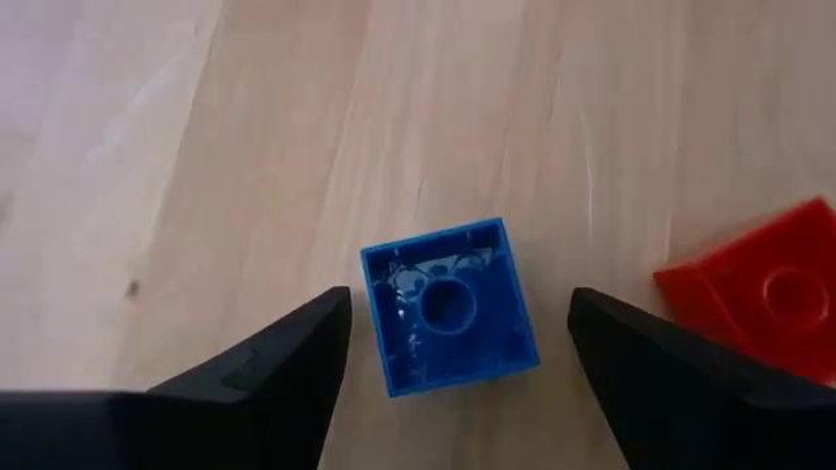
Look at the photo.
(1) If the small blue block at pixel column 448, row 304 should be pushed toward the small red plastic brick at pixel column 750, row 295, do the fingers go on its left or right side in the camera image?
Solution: left
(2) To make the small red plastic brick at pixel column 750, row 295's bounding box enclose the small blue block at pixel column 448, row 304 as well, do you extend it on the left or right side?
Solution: left
